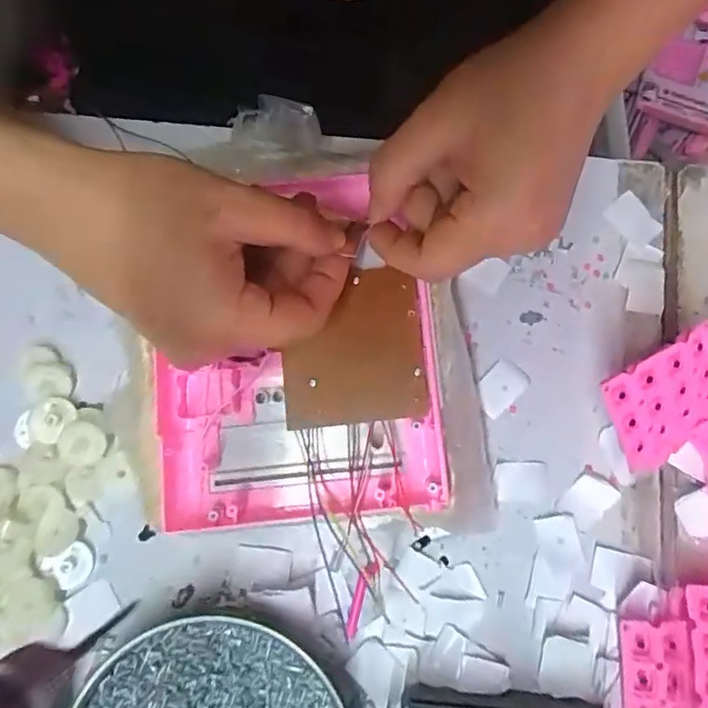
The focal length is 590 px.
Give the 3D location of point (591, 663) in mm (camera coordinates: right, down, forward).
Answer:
(119, 151, 309)

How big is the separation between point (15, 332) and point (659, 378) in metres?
0.332

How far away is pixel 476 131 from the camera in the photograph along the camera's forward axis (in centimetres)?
21.4

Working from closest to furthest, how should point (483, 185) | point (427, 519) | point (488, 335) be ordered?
1. point (483, 185)
2. point (427, 519)
3. point (488, 335)

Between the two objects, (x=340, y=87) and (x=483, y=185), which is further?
(x=340, y=87)

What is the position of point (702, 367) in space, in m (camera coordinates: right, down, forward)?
(0.154, 0.005, 0.255)

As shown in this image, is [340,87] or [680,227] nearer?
[680,227]

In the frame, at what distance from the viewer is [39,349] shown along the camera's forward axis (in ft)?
1.109

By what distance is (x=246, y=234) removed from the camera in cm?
22.9

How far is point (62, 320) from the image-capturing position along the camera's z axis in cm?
34.5

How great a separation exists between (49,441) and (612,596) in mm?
300

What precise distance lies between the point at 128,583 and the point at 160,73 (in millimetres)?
360

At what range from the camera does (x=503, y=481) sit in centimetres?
32.1

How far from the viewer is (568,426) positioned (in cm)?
32.1

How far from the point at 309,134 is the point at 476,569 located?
0.809 ft

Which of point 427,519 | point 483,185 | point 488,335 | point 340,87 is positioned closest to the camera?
point 483,185

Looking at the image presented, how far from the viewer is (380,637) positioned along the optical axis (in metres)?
0.319

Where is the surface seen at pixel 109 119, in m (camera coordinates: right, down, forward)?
(-0.141, -0.137, 0.337)

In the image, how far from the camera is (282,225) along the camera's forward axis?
237mm

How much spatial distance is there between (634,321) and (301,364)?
184 millimetres

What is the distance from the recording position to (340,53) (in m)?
0.513

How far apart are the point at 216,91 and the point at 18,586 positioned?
381mm

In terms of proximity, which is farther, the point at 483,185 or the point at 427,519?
the point at 427,519
